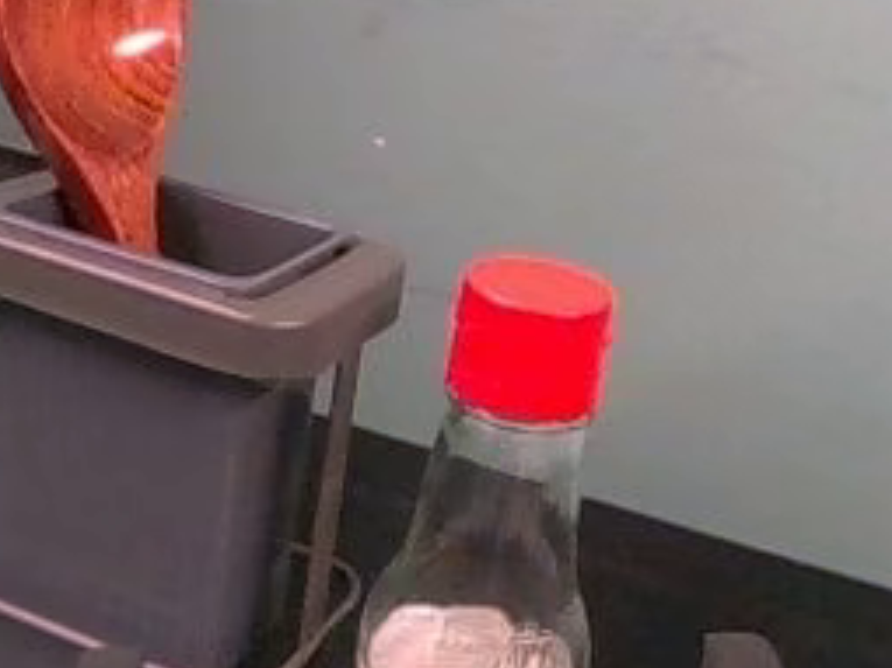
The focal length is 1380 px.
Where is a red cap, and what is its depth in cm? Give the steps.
Position in the image: (529, 340)
Edges: (518, 422), (542, 259)
Apparent size = √((542 - 518)² + (422 - 259)²) = 165 px
Real size ≈ 3.2 cm
Distance from the camera = focal length × real size / apparent size = 1380 × 3.2 / 165 = 26.8 cm
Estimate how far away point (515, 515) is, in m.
0.26
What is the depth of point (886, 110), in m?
0.76
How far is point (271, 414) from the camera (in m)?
0.27
